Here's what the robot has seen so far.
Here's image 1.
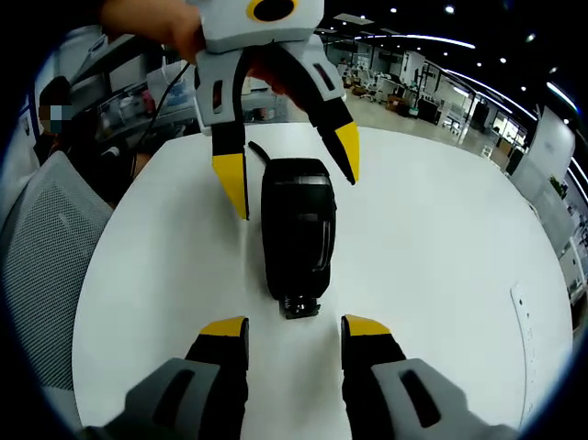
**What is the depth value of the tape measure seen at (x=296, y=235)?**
~0.112 m

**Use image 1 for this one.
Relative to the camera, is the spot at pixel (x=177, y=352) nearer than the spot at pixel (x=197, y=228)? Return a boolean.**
true

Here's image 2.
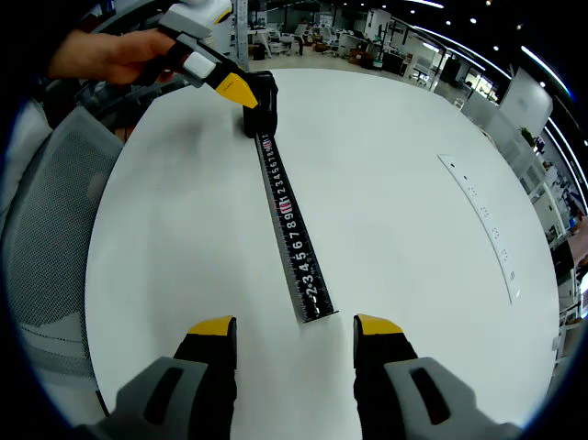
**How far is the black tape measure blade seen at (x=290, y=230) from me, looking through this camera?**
~0.165 m

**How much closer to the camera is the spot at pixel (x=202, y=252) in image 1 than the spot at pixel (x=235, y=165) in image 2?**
0.045 m

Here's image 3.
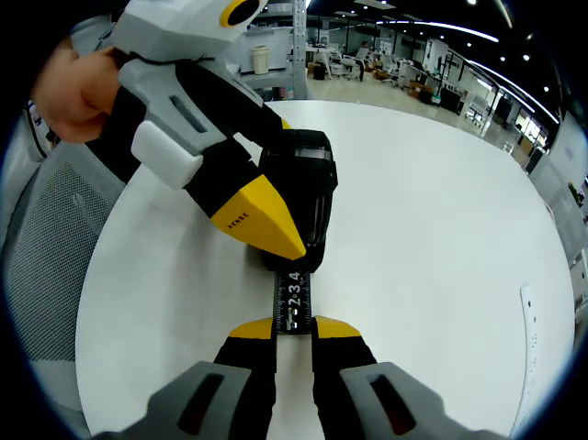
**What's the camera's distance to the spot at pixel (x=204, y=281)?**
~0.142 m

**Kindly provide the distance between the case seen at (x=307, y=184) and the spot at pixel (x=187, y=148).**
~0.063 m

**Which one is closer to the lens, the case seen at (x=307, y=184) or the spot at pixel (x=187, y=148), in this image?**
the spot at pixel (x=187, y=148)

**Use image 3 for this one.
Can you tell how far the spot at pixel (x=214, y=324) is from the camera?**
~0.122 m

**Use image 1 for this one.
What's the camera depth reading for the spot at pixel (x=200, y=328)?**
~0.125 m

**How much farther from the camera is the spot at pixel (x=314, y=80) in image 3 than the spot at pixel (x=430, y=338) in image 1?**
2.961 m

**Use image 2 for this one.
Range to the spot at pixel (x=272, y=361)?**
~0.124 m

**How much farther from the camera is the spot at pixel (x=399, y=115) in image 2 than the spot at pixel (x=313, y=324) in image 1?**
0.200 m

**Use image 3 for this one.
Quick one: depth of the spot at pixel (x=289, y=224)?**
~0.095 m

